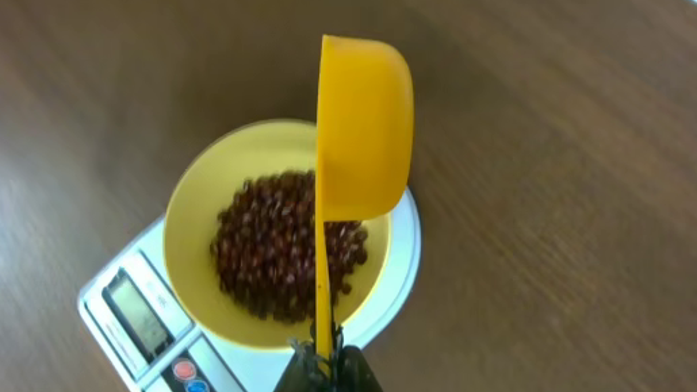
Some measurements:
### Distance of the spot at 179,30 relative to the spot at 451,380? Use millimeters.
About 342 mm.

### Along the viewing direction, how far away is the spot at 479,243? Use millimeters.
The depth is 297 mm.

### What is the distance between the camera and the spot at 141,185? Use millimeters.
330 mm.

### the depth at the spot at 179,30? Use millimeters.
Its depth is about 368 mm.

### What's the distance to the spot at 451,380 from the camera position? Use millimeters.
273 mm, roughly.

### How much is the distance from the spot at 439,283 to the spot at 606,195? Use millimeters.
roughly 128 mm

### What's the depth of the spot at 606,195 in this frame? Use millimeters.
Depth: 299 mm.

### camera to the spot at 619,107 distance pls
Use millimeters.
It's roughly 316 mm from the lens.

